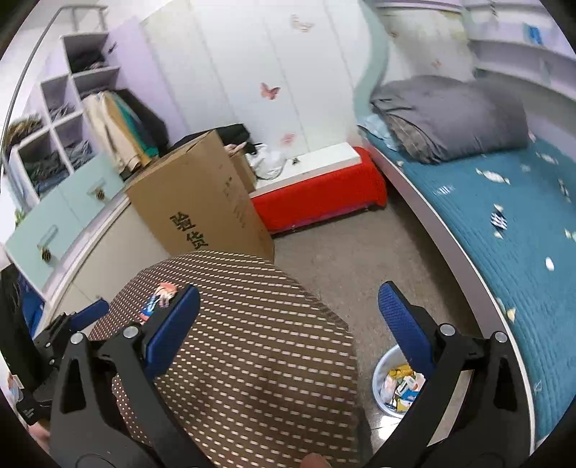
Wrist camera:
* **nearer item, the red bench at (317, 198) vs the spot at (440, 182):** The spot at (440, 182).
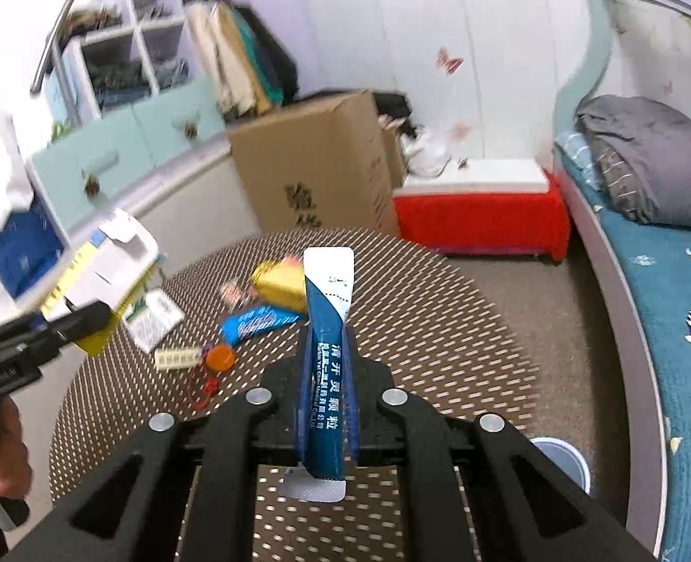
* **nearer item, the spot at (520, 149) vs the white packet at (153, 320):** The white packet at (153, 320).
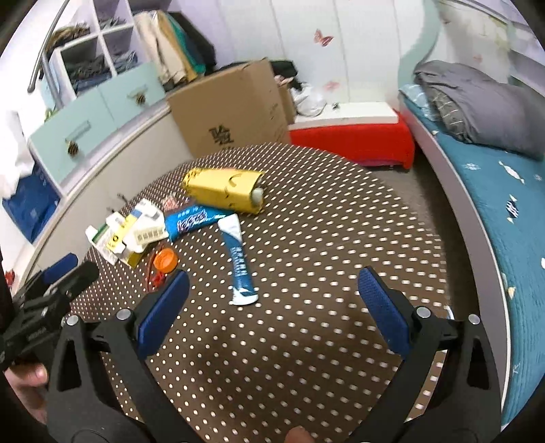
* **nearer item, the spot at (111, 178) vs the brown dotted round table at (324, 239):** The brown dotted round table at (324, 239).
